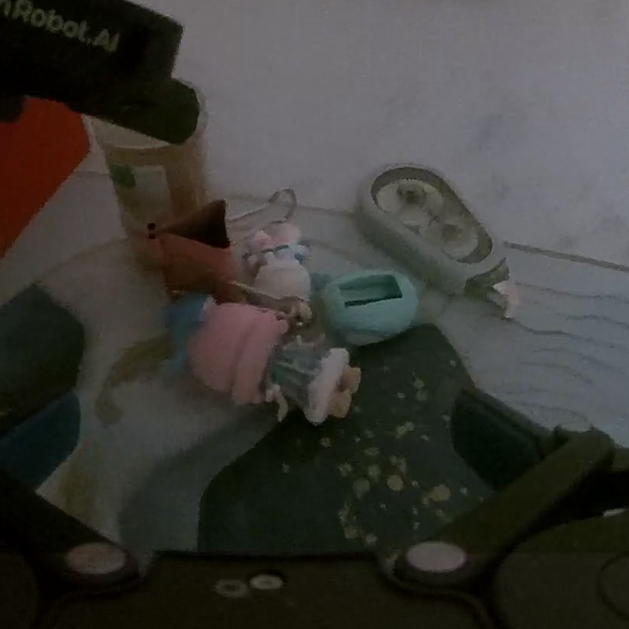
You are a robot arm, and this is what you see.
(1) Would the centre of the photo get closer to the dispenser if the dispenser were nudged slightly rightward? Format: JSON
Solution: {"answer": "no"}
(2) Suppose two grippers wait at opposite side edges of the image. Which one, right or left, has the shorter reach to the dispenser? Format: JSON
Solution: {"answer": "right"}
